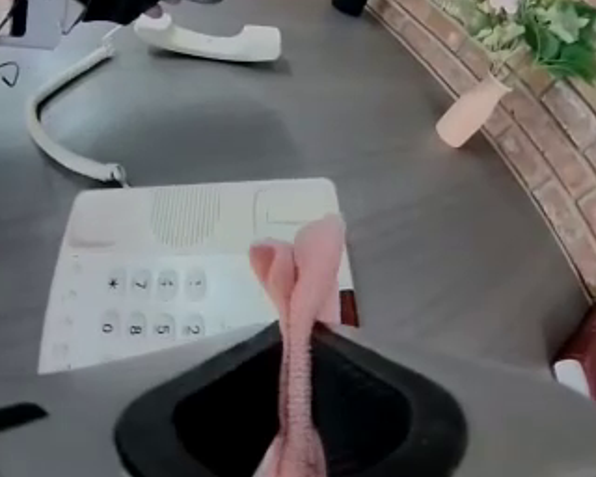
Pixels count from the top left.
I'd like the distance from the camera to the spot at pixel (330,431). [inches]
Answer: 3.7 in.
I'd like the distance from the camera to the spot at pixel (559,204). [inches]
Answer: 15.3 in.
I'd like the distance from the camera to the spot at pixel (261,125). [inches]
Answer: 12.0 in.
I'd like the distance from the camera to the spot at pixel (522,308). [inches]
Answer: 12.4 in.
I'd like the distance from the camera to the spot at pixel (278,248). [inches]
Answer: 4.7 in.
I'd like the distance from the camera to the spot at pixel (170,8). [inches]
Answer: 14.0 in.
